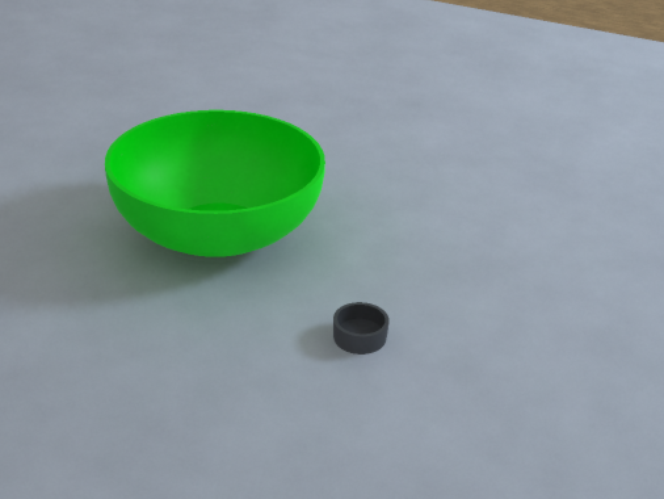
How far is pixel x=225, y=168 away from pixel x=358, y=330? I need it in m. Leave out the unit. 0.174
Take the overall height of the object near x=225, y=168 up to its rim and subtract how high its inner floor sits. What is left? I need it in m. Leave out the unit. 0.050
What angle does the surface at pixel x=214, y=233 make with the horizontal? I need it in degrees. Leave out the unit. 80
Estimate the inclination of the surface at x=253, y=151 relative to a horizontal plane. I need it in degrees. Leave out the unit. 63
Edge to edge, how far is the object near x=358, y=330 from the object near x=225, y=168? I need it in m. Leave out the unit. 0.061
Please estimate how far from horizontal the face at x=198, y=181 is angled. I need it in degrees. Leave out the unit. 38
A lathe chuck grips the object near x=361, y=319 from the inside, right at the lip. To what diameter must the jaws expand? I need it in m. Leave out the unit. 0.026
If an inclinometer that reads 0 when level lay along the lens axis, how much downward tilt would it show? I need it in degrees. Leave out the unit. 34
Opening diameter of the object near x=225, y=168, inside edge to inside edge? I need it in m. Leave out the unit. 0.124
